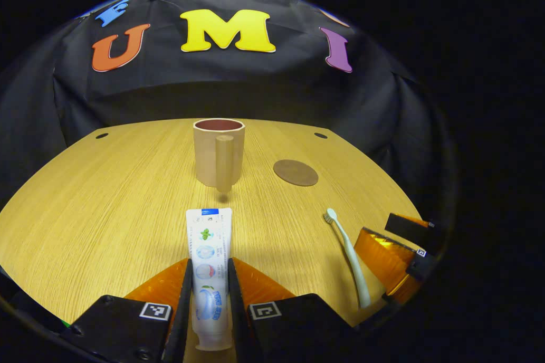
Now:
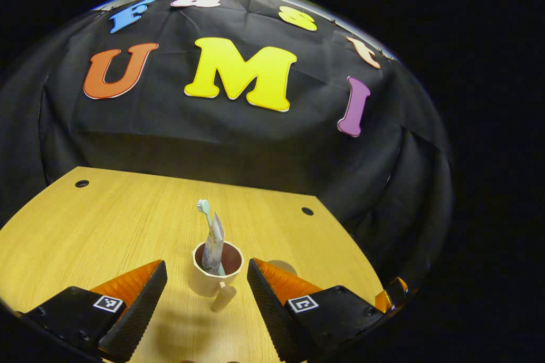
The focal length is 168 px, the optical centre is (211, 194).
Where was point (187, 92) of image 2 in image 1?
[183, 49]
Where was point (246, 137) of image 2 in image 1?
[245, 75]
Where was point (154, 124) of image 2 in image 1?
[161, 78]
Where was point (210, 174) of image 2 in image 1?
[220, 112]
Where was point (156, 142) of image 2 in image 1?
[166, 92]
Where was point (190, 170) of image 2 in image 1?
[201, 110]
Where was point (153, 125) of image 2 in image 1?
[160, 79]
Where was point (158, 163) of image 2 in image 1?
[170, 109]
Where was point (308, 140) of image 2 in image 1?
[303, 73]
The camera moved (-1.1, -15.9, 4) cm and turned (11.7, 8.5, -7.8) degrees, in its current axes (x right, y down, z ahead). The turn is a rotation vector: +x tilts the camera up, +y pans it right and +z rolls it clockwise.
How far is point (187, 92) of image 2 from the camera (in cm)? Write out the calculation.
Match in image 1: (183, 49)
Lens distortion: too large to triangulate
Depth ≈ 44.8 cm
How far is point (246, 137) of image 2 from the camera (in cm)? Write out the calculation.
Match in image 1: (245, 75)
Lens distortion: too large to triangulate
Depth ≈ 54.8 cm
